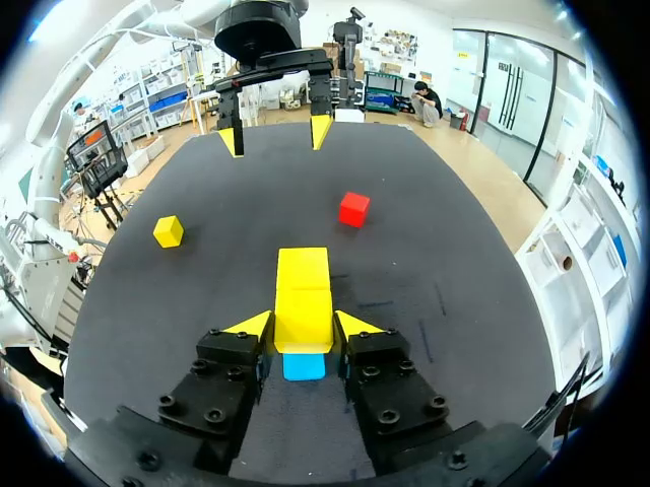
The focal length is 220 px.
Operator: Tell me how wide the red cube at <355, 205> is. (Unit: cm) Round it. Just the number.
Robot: 3
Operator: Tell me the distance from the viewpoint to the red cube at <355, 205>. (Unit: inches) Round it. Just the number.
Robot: 10
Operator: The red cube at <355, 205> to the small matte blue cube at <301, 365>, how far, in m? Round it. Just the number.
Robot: 0.19
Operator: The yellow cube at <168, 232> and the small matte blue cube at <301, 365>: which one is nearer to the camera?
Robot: small matte blue cube
